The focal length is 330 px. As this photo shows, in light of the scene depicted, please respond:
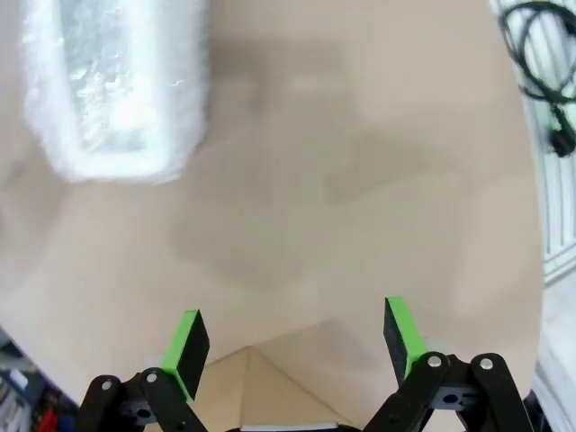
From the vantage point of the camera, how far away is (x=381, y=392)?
0.994 feet

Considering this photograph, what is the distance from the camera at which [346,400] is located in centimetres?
30.9

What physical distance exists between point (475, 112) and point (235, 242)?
0.618 ft

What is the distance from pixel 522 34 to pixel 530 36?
0.64 inches

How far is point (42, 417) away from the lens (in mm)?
1603

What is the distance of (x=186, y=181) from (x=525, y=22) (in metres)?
0.394

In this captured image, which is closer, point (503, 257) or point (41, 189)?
point (41, 189)

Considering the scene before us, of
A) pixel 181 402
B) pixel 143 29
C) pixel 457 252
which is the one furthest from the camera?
pixel 457 252

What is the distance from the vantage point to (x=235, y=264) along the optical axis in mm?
236

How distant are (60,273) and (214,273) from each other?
0.153 m

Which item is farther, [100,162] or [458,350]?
[458,350]

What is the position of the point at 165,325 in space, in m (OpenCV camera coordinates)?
(-0.111, 0.092, 0.265)

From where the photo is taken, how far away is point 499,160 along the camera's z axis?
0.198 m

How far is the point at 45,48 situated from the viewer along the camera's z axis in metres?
0.114

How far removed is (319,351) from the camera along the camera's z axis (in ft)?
0.898

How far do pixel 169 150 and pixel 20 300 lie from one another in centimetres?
29.4

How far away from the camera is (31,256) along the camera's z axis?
23.8 centimetres

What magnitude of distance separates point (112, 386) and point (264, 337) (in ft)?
0.620

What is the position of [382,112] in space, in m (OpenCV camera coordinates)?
(0.057, -0.067, 0.189)

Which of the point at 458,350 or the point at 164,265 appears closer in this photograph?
the point at 164,265

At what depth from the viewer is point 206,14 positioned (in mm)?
163

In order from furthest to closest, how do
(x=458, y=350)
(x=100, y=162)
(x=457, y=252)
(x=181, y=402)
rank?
(x=458, y=350)
(x=457, y=252)
(x=100, y=162)
(x=181, y=402)

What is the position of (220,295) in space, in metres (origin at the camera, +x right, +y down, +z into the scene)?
(-0.055, 0.058, 0.249)
